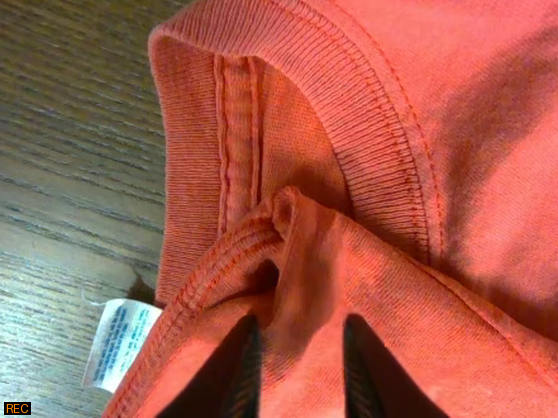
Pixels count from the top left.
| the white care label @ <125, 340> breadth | 1.4 centimetres |
